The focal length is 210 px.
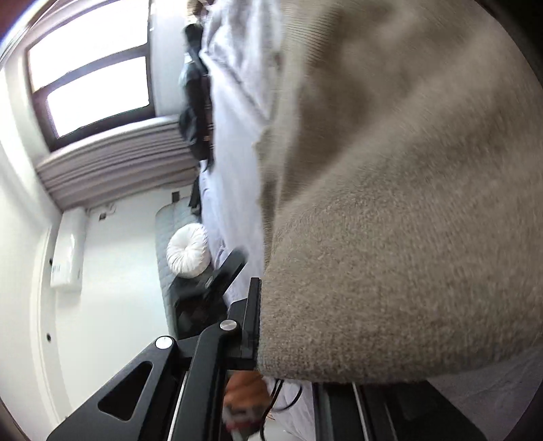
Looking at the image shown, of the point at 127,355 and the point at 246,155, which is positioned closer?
the point at 246,155

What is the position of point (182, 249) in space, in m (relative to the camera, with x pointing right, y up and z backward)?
(-0.594, -0.123, -1.366)

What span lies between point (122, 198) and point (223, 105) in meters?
2.064

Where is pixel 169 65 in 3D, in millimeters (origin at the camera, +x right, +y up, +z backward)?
(-790, 1333, -1140)

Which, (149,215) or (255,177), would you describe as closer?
(255,177)

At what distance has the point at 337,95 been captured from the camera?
105 mm

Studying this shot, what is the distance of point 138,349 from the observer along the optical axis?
1.234m

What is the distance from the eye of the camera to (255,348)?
68 millimetres

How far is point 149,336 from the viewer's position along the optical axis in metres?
1.320

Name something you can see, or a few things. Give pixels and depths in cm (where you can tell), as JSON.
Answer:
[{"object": "round white cushion", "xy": [188, 249], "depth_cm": 132.4}, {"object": "window", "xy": [92, 68]}, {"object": "wall heater", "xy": [66, 251]}]

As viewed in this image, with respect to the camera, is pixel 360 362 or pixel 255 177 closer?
pixel 360 362

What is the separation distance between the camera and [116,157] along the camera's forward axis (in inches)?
56.37

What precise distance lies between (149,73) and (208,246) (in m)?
1.492

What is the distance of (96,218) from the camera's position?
5.633ft

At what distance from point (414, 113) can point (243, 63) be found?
1.089 feet

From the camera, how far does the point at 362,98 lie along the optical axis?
9.6 centimetres

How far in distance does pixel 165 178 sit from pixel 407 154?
7.314 feet

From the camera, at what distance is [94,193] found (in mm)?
1559
